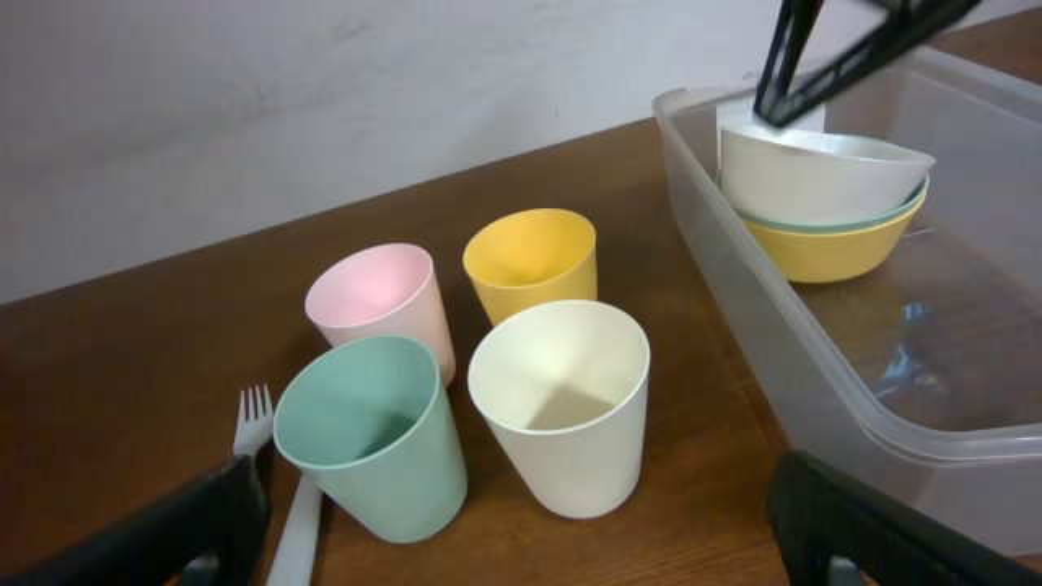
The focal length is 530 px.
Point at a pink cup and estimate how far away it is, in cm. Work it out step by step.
Pixel: (375, 298)
Edges: (320, 277), (445, 320)
Apparent span = sqrt((445 - 320)**2 + (320 - 277)**2) = 132 px
Physical span ~ 8.0 cm
Depth = focal length * physical span / apparent span = 530 * 8.0 / 132 = 32.1 cm
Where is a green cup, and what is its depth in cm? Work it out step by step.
Pixel: (367, 437)
Edges: (311, 363), (463, 500)
Apparent span = sqrt((463 - 311)**2 + (500 - 363)**2) = 205 px
Physical span ~ 10.3 cm
Depth = focal length * physical span / apparent span = 530 * 10.3 / 205 = 26.6 cm
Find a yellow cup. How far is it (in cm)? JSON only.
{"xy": [529, 254], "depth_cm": 33.7}
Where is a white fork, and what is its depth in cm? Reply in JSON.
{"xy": [254, 409], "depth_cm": 36.7}
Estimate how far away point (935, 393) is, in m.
0.266
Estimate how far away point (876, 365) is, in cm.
28.6
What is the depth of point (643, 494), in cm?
25.8
